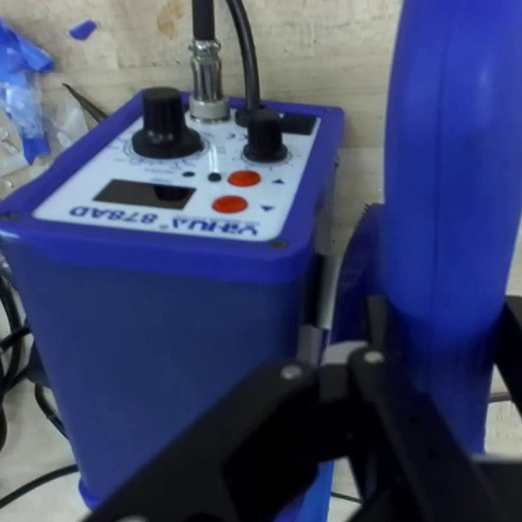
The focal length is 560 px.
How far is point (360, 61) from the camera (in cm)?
26.2
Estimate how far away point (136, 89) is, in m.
0.280
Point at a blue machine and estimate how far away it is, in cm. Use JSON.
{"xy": [165, 233], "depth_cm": 17.0}
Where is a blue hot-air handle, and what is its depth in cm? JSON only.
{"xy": [464, 67], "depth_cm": 12.3}
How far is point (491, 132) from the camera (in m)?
0.128
